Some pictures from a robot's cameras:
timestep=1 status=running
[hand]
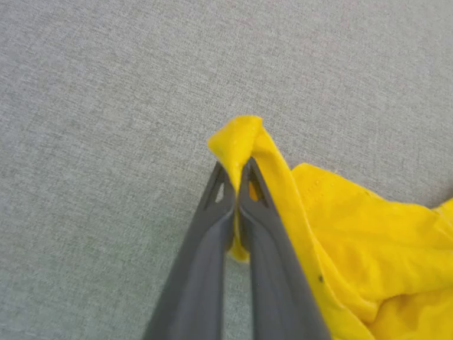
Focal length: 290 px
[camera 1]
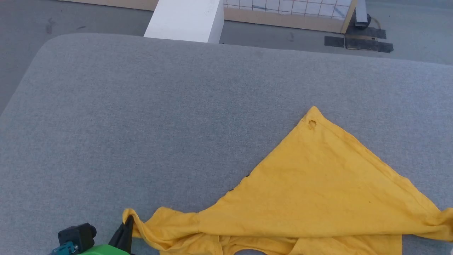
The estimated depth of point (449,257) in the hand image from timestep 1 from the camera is 0.135 m.
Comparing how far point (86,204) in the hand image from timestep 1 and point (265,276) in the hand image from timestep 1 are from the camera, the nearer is point (265,276) in the hand image from timestep 1.
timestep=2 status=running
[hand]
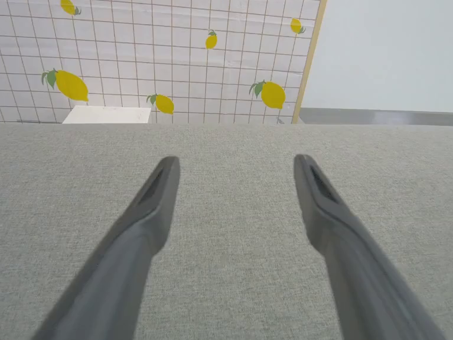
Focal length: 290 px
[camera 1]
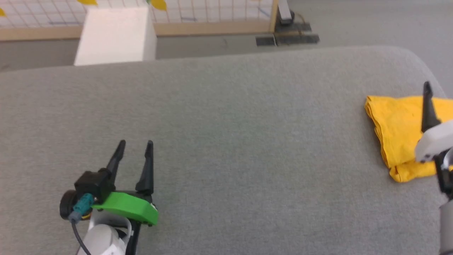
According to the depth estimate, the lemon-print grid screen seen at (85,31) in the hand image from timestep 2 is 0.715 m from the camera.
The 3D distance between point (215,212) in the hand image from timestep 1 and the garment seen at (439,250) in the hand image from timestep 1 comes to 0.123 m.
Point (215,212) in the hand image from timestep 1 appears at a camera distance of 0.081 m.
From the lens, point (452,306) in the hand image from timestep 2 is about 0.203 m away.
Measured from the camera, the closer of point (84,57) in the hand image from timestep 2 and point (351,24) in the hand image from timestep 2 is point (84,57) in the hand image from timestep 2.
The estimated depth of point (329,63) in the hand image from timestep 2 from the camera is 1.035 m.
